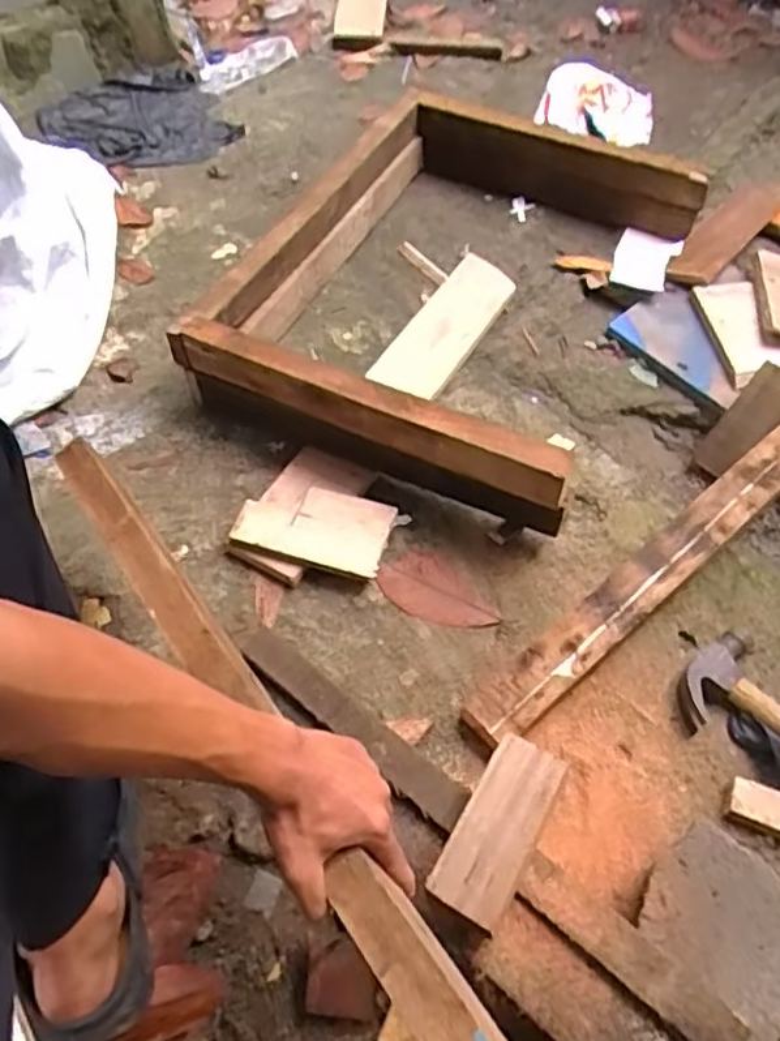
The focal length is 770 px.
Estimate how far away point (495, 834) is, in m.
0.616
